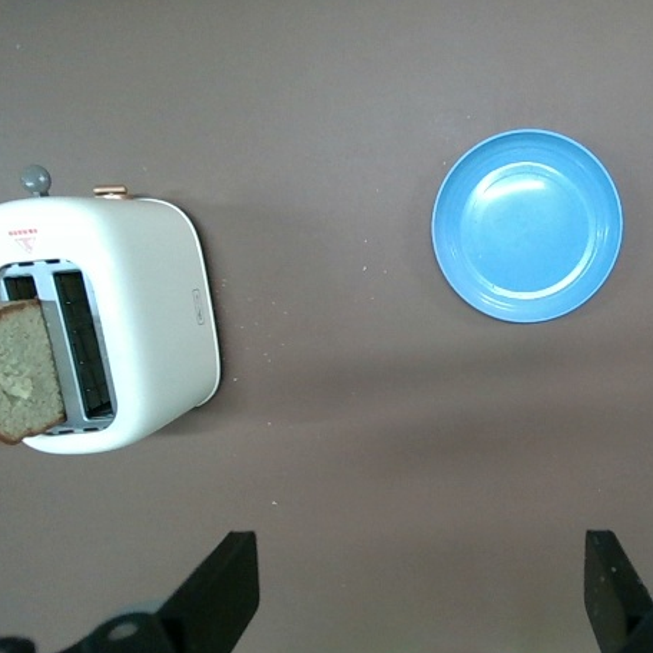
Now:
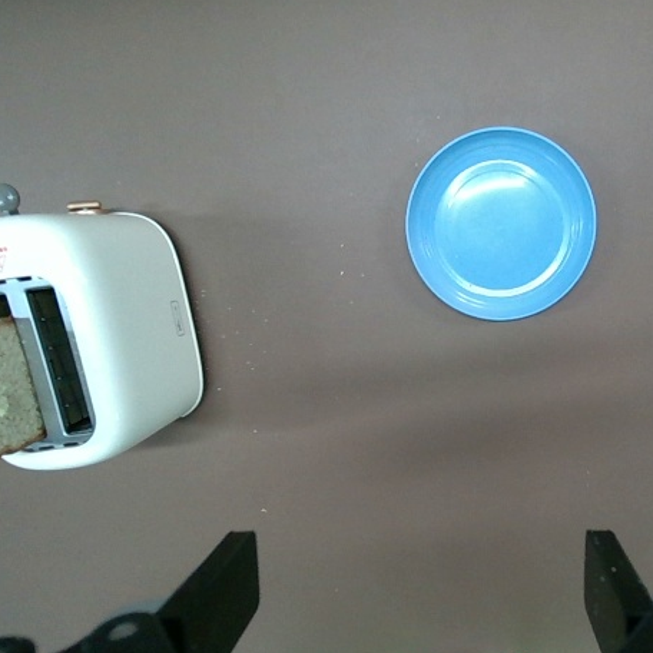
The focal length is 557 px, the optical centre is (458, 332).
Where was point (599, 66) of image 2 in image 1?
[632, 73]
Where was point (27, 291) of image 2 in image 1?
[55, 274]
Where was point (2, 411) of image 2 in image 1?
[26, 393]
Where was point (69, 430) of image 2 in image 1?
[89, 415]
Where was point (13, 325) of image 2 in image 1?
[39, 307]
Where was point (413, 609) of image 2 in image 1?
[419, 608]
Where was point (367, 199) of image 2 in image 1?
[393, 196]
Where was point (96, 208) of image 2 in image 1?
[122, 193]
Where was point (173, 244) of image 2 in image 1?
[197, 232]
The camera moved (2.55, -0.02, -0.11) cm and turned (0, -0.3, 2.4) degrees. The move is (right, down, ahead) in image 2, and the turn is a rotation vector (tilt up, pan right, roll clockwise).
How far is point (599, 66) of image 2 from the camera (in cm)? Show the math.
Match in image 1: (632, 73)
Lens distortion: small
With the camera's turn undone = (632, 73) rotated by (0, 0.3, -2.4) degrees = (624, 65)
Disparity in x = 624 − 599 = 25 px
Pixels from centre = 624 − 458 = 166 px
Depth = (focal length × move right − pixels from centre × move ahead) / disparity = (557 × 2.55 − 166 × (-0.11)) / 25 = (1420.35 − (-18.26)) / 25 = 1438.61 / 25 = 57.5 cm
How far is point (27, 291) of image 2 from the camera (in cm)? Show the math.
Match in image 1: (55, 274)
Lens distortion: small
With the camera's turn undone = (55, 274) rotated by (0, 0.3, -2.4) degrees = (57, 291)
Disparity in x = 57 − 27 = 30 px
Pixels from centre = 57 − 458 = -401 px
Depth = (focal length × move right − pixels from centre × move ahead) / disparity = (557 × 2.55 − (-401) × (-0.11)) / 30 = (1420.35 − 44.11) / 30 = 1376.24 / 30 = 45.9 cm
